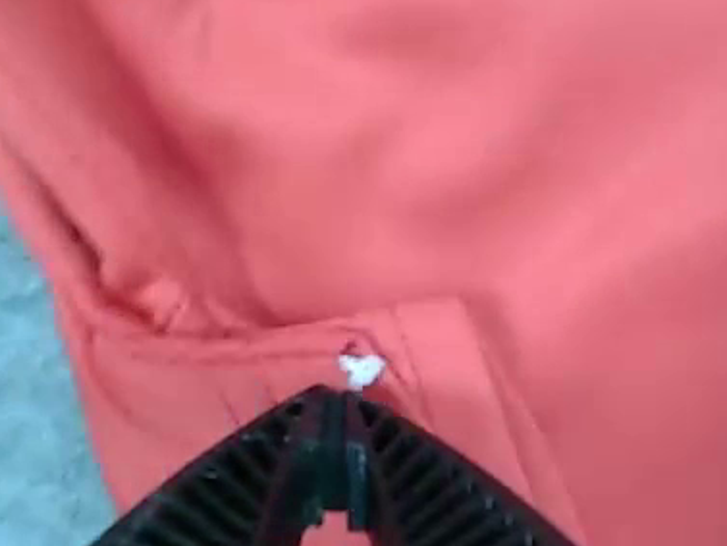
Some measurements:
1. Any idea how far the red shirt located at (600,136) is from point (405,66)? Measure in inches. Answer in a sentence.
From the red shirt located at (600,136) to point (405,66) it is 1.2 in.
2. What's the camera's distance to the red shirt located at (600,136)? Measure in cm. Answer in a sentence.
Measured from the camera, the red shirt located at (600,136) is 13.2 cm away.
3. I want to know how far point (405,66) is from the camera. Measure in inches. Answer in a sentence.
Point (405,66) sits 5.1 in from the camera.
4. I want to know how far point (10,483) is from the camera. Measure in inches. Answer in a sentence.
The camera is separated from point (10,483) by 6.3 in.
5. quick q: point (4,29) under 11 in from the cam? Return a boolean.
True
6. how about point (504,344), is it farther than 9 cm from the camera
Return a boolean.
True
